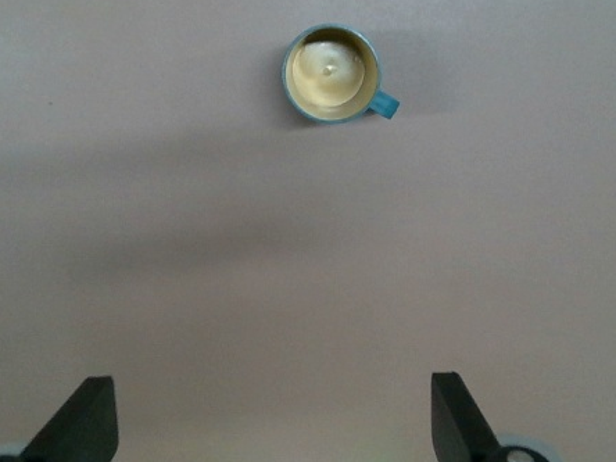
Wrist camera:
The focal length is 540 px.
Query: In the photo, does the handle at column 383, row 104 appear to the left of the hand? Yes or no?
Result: no
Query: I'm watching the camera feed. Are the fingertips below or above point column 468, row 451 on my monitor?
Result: above
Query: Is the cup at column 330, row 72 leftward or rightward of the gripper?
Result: right
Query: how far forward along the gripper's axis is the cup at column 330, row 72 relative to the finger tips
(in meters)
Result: 0.391 meters
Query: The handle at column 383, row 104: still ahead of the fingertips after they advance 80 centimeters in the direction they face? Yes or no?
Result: no
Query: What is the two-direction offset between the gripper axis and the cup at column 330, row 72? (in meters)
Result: 0.034 meters to the right / 0.129 meters up
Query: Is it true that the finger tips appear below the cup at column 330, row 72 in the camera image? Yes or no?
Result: yes
